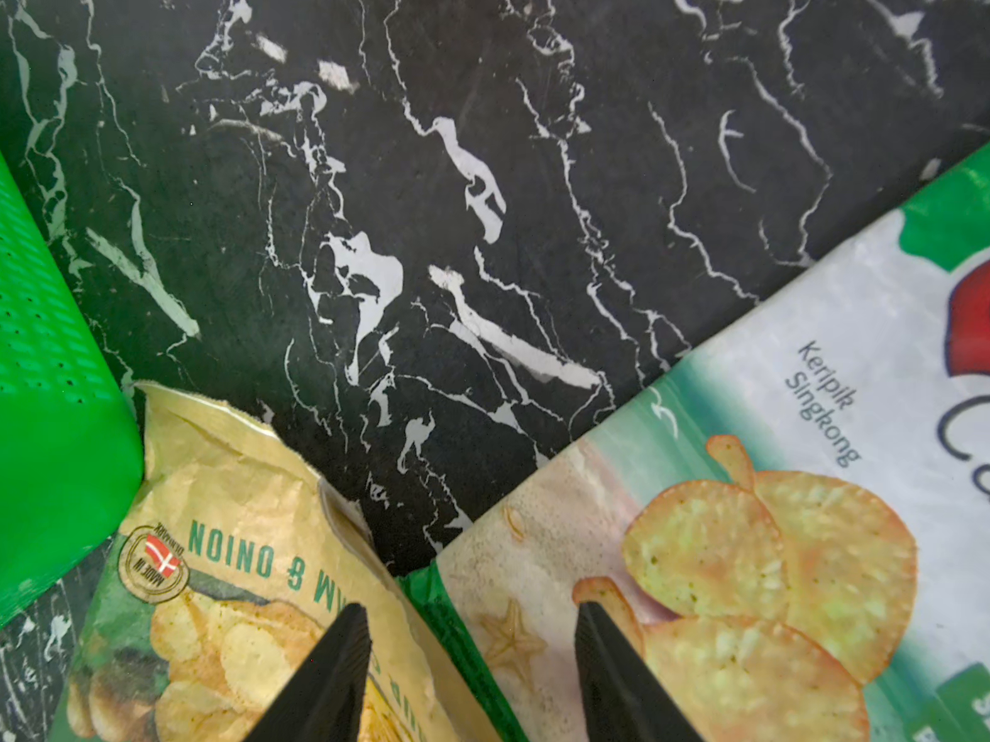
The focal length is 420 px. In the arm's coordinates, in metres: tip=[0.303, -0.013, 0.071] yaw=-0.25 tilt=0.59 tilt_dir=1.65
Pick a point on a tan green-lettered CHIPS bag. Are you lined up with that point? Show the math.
Tan green-lettered CHIPS bag: pixel (227, 588)
Going straight down, the gripper lands at: (500, 570)
Error right in the image ≈ -0.100 m
Error up in the image ≈ -0.015 m
Image right, in the arm's axes = (cos(yaw), sin(yaw)) = (cos(-0.25), sin(-0.25)) = (0.969, -0.247)
Image up, in the arm's axes = (-sin(yaw), cos(yaw)) = (0.247, 0.969)
Move = error right × image right + error up × image up = -0.100 × (0.969, -0.247) + (-0.015) × (0.247, 0.969) = (-0.101, 0.010) m
Goal = tip + move = (0.303, -0.013) + (-0.101, 0.010) = (0.202, -0.003) m
Distance to move = √((-0.101)² + 0.010²) = 0.101 m
Lined up (within 0.02 m)? 0.101 ≥ 0.02, so no
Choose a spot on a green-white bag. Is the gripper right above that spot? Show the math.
Green-white bag: pixel (803, 489)
Going straight down, the gripper lands at: (500, 570)
Error right in the image ≈ 0.090 m
Error up in the image ≈ 0.024 m
Image right, in the arm's axes = (cos(yaw), sin(yaw)) = (cos(-0.25), sin(-0.25)) = (0.969, -0.247)
Image up, in the arm's axes = (-sin(yaw), cos(yaw)) = (0.247, 0.969)
Move = error right × image right + error up × image up = 0.090 × (0.969, -0.247) + 0.024 × (0.247, 0.969) = (0.093, 0.001) m
Goal = tip + move = (0.303, -0.013) + (0.093, 0.001) = (0.396, -0.012) m
Distance to move = √(0.093² + 0.001²) = 0.093 m
Lined up (within 0.02 m)? 0.093 ≥ 0.02, so no
